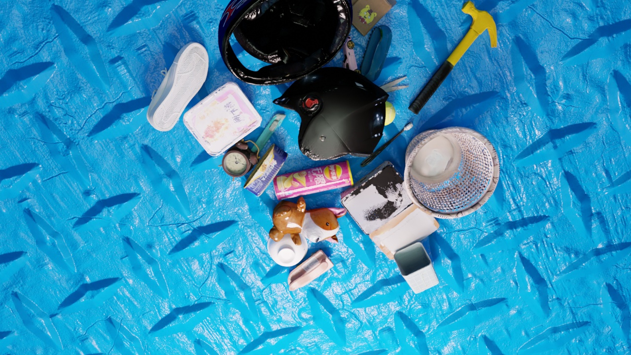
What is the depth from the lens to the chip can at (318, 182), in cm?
123.0
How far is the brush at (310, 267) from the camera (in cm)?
131.2
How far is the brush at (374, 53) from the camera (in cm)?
113.2
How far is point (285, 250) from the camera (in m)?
1.265
